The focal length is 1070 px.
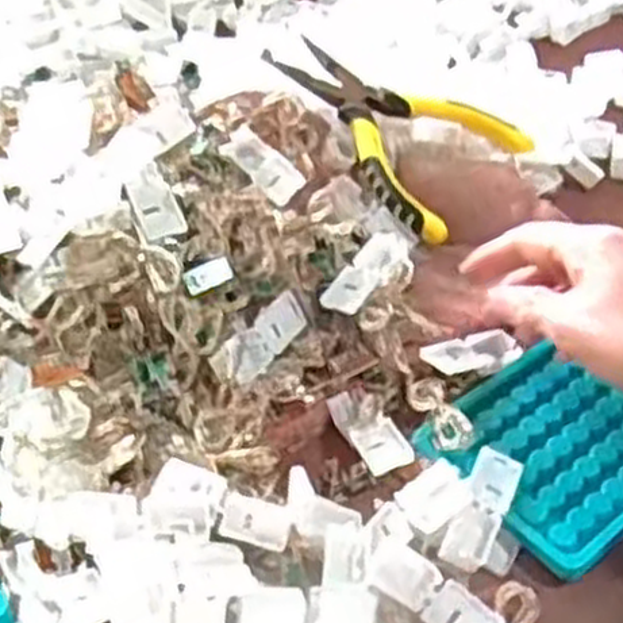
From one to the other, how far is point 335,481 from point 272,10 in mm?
429

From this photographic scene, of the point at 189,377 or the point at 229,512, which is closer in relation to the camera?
the point at 229,512

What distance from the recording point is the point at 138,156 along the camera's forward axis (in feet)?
1.707

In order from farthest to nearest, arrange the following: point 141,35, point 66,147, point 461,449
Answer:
point 141,35, point 66,147, point 461,449

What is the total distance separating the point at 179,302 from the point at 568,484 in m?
0.186

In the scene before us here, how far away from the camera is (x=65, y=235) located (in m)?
0.492

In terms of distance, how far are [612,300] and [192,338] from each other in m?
0.181

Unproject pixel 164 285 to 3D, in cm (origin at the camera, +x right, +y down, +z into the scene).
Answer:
(-6.4, -1.1, 47.2)

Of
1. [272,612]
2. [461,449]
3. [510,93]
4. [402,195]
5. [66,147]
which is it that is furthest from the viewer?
[510,93]

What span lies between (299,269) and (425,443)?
10.7cm

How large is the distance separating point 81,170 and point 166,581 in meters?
0.208

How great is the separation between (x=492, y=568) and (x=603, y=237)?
144mm

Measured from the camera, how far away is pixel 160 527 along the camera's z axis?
0.420 meters

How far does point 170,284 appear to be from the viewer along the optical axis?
0.472 meters

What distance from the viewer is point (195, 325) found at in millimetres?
473

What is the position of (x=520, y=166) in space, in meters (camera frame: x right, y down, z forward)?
(0.120, -0.083, 0.611)

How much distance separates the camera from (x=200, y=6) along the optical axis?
2.536 ft

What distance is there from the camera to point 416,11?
0.746 m

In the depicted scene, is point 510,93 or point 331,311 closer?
point 331,311

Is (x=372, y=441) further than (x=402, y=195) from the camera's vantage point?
No

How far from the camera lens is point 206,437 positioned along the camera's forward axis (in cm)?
44.8

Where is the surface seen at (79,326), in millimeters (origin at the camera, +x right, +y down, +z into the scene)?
(-103, 7, 483)

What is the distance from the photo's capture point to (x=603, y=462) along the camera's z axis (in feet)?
1.505
